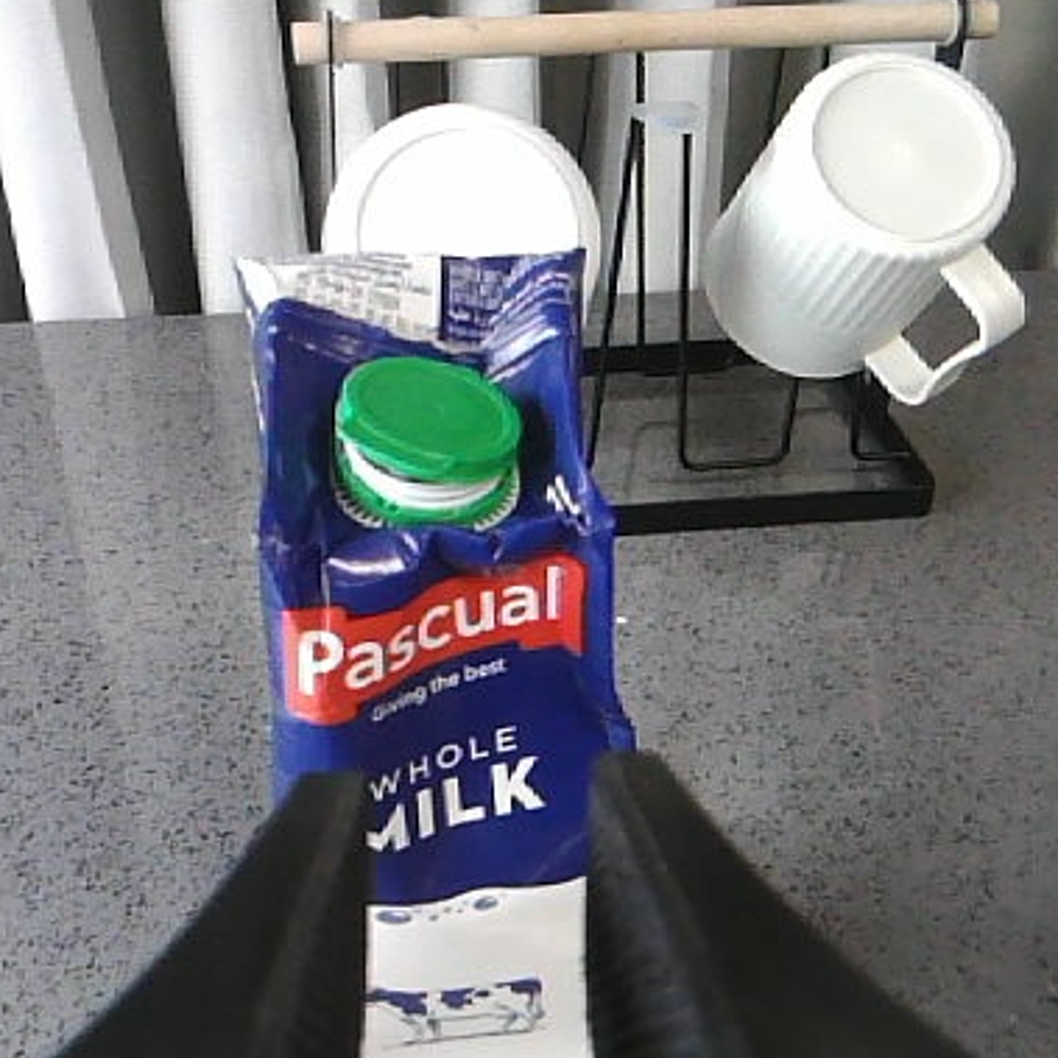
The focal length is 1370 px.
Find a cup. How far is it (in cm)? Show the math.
Pixel: (866, 207)
Endpoints: (803, 375), (983, 96)
Size in pixels = sqrt((983 - 803)^2 + (375 - 96)^2) = 332 px
Physical size: about 11.2 cm
Distance from the camera = focal length * physical size / size in pixels = 1370 * 11.2 / 332 = 46.2 cm
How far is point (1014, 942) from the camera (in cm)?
36.4
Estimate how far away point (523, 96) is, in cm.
60.9
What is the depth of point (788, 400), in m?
0.561
